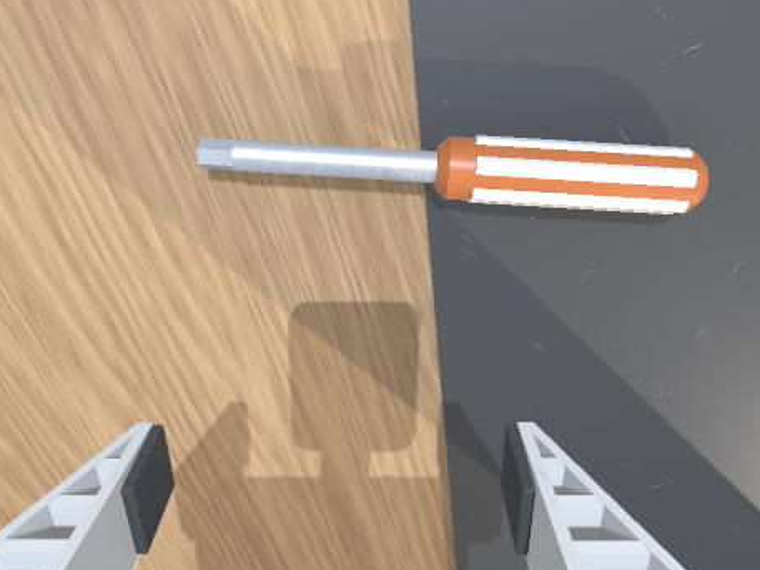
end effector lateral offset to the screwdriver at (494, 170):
Right 3.8cm
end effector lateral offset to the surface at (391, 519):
Right 1.3cm
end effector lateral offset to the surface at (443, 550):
Right 3.4cm
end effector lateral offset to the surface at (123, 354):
Left 7.9cm
